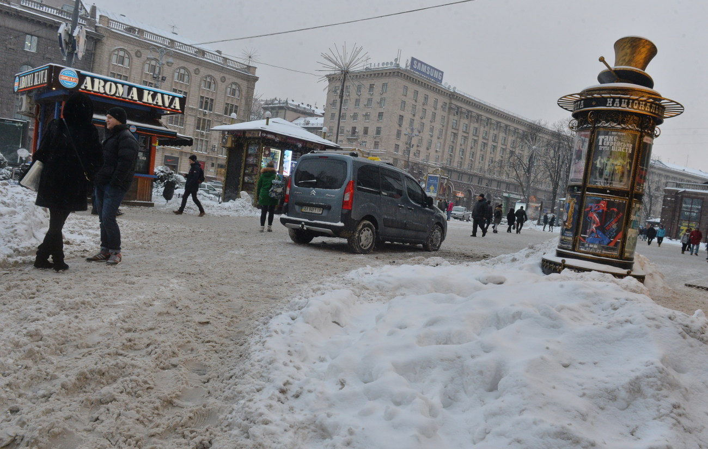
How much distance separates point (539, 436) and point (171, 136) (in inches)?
677

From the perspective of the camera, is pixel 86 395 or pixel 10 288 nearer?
pixel 86 395

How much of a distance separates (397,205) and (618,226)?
177 inches

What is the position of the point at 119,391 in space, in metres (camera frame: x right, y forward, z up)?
(-1.46, 3.17, -1.04)

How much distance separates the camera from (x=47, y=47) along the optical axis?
161ft

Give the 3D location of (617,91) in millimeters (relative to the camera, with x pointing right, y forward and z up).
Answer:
(4058, 7832, 2056)

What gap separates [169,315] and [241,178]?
17814 mm

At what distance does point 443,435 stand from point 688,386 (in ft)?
5.12

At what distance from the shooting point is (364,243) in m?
10.5

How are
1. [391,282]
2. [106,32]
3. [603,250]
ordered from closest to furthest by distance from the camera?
[391,282], [603,250], [106,32]

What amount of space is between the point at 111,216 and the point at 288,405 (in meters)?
4.48

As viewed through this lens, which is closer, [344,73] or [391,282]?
[391,282]

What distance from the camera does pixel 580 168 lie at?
822 centimetres

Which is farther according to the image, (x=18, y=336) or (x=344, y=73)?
(x=344, y=73)

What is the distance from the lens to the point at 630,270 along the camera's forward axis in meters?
7.93

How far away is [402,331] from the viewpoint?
402cm

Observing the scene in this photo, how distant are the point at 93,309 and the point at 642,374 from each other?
4.35 meters

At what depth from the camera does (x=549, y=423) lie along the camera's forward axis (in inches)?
102

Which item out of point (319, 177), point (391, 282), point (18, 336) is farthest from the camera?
point (319, 177)

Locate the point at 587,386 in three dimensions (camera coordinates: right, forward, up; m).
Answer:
(1.36, 2.96, -0.95)

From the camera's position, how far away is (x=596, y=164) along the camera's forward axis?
7.98 metres

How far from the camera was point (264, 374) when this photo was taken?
11.6 ft

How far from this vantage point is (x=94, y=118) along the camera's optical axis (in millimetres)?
14641
